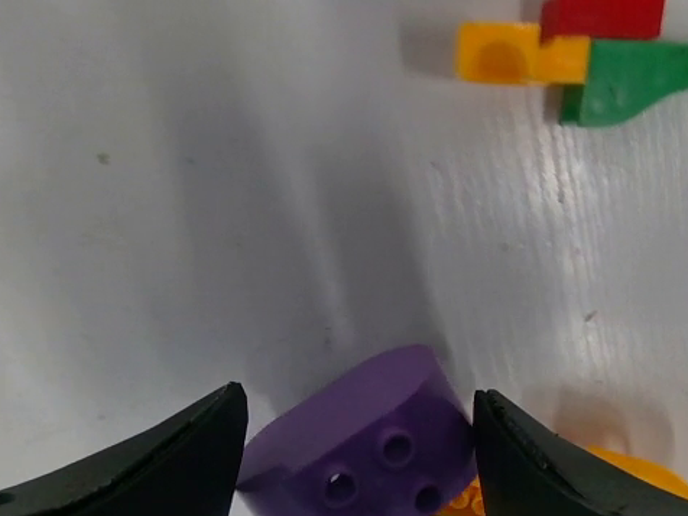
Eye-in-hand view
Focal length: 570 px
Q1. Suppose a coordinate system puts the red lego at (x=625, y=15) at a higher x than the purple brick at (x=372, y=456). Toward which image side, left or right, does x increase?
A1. Right

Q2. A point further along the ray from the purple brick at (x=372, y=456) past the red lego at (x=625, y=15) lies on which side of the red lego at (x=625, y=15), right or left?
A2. Right

